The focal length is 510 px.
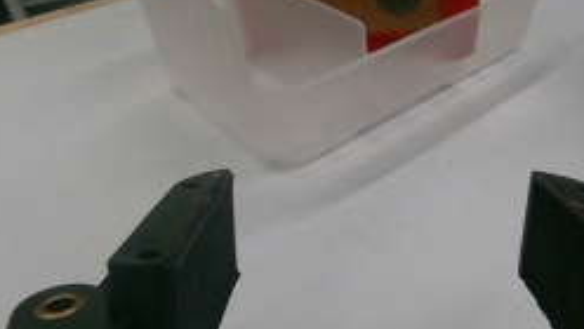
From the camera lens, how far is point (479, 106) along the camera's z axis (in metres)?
0.293

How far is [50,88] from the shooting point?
337mm

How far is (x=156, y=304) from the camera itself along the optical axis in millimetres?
70

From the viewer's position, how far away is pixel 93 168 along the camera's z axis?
10.67 inches

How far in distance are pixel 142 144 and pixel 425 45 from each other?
16.1cm

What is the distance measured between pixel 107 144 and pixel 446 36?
19.4 centimetres

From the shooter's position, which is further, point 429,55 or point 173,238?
point 429,55

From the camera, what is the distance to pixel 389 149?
0.874 feet

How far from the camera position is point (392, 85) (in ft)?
0.872

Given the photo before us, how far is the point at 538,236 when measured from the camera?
0.300ft

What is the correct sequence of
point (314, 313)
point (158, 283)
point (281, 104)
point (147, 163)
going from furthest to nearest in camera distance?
point (147, 163)
point (281, 104)
point (314, 313)
point (158, 283)

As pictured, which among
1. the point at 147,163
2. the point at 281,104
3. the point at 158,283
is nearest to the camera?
the point at 158,283

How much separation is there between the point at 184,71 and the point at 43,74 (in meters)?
0.124

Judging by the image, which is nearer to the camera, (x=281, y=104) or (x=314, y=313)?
(x=314, y=313)

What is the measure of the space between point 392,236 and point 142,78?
204 mm

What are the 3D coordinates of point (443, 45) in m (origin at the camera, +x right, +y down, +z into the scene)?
(0.084, -0.065, 0.276)

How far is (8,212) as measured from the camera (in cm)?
24.9

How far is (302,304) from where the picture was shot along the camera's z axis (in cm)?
19.7

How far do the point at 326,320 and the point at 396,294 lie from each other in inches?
1.18

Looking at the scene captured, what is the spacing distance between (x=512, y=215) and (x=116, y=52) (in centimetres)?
28.4

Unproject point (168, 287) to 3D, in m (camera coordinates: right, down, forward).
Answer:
(-0.017, 0.017, 0.070)

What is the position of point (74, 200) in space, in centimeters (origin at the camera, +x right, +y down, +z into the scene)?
(-10.4, 1.8, 25.3)

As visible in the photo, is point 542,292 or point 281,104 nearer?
point 542,292
